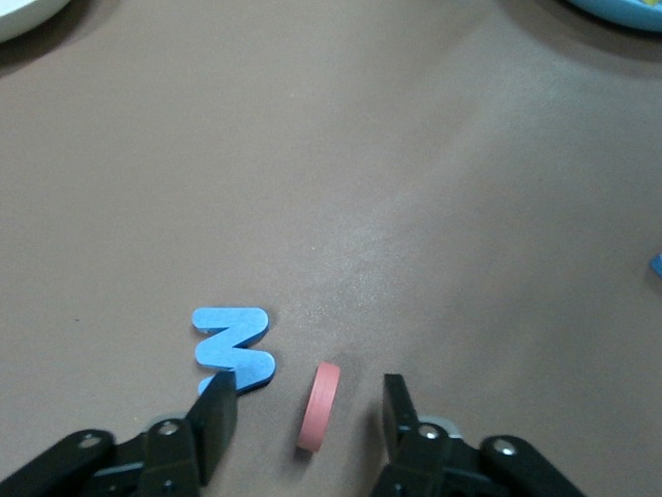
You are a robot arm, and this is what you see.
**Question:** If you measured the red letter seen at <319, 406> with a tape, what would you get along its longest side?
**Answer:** I make the red letter seen at <319, 406> about 3.0 centimeters.

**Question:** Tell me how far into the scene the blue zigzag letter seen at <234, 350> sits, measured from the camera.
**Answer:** Its depth is about 16.3 centimeters.

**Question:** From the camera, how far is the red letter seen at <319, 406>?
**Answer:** 13.4 centimeters or so.

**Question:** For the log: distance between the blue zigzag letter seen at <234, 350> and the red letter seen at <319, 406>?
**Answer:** It comes to 4.8 centimeters.

